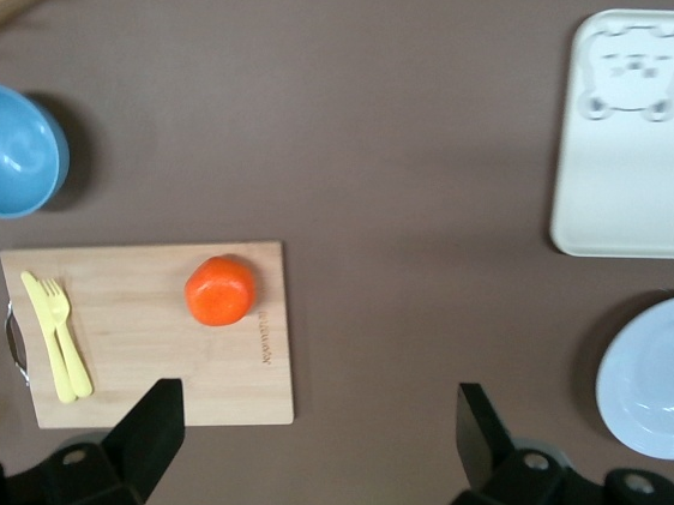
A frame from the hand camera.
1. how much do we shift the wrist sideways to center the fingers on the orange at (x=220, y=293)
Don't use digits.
Thirteen centimetres left
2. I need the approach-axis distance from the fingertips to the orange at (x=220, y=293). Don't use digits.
Thirty-two centimetres
